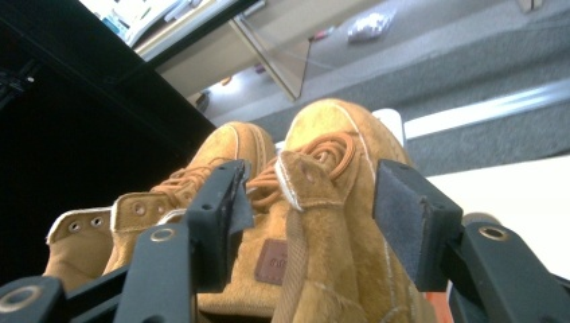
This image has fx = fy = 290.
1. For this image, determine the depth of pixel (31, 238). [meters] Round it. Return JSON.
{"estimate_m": 1.14}
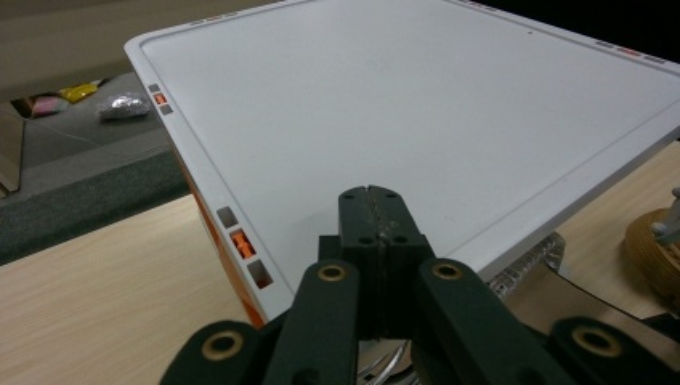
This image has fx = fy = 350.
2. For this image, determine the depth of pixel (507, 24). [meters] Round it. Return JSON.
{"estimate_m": 0.24}
